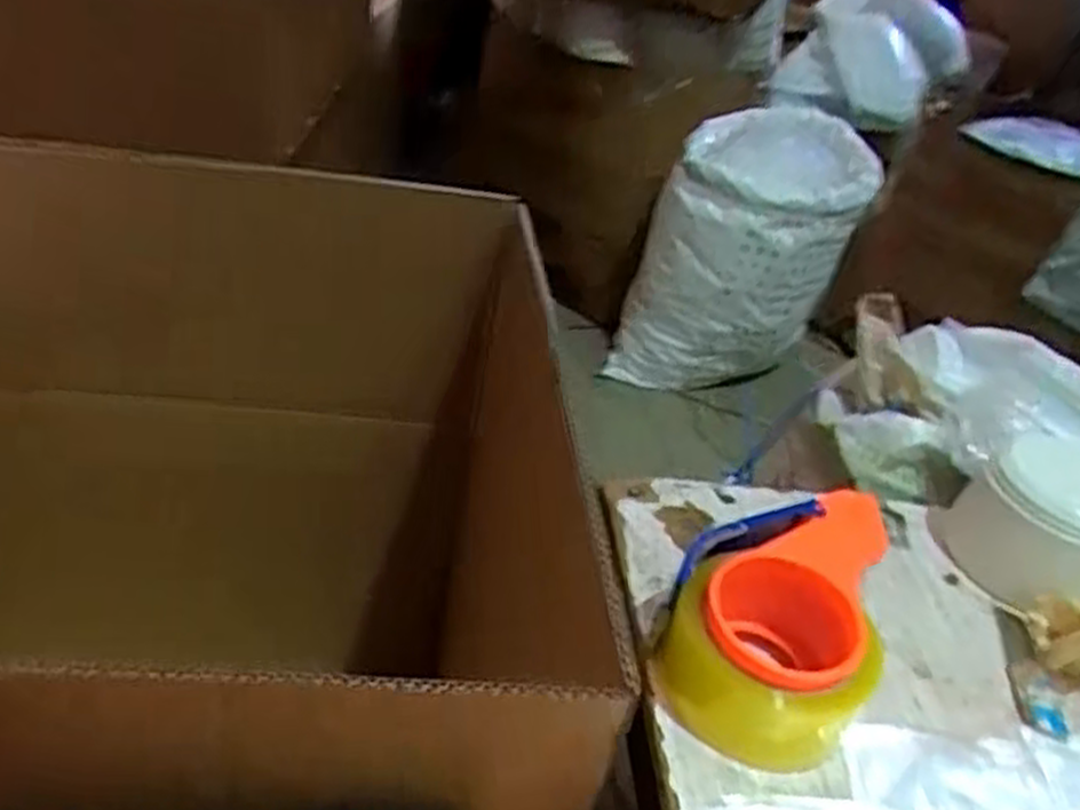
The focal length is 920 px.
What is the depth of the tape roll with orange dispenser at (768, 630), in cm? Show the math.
Opposite edges: (817, 495), (815, 767)
Actual size: about 14.8 cm
Apparent size = sqrt((817 - 815)^2 + (767 - 495)^2) = 272 px
Depth = focal length * actual size / apparent size = 920 * 14.8 / 272 = 50.1 cm
